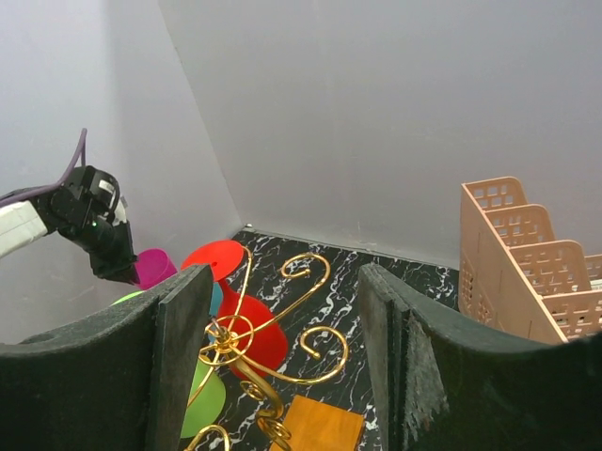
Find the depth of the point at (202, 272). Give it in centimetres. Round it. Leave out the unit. 14
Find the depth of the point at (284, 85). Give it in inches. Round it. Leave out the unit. 31
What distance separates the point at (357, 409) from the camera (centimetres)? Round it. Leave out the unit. 59
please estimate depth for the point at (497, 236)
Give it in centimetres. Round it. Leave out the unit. 45
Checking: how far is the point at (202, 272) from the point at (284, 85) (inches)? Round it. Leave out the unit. 29
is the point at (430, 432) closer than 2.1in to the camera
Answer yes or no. no
